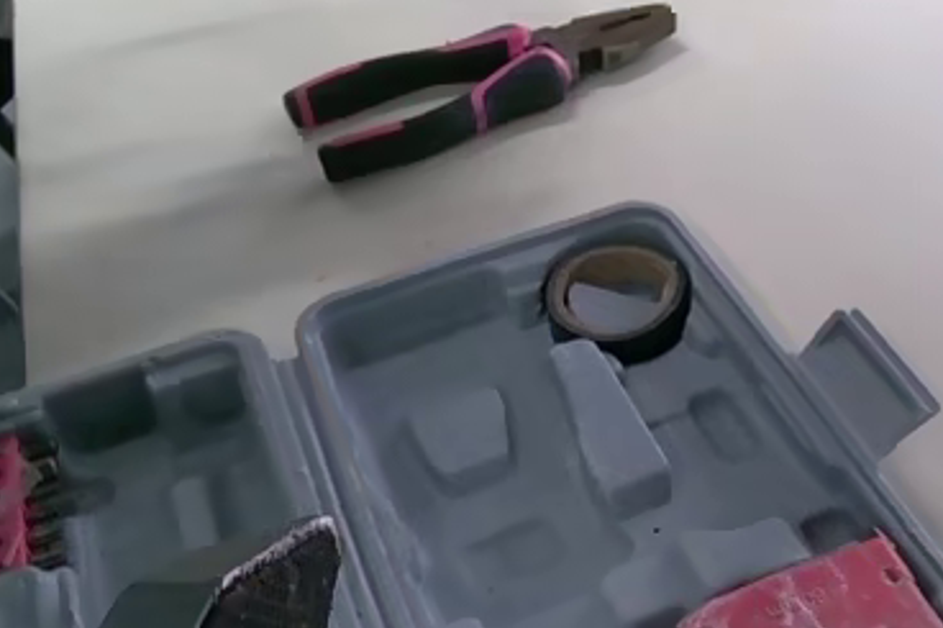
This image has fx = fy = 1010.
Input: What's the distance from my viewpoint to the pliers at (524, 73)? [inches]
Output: Around 14.6 in
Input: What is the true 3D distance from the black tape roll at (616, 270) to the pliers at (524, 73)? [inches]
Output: Around 4.4 in
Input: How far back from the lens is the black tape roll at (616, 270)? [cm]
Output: Around 30.8 cm
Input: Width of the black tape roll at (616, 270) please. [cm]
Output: Around 4.3 cm
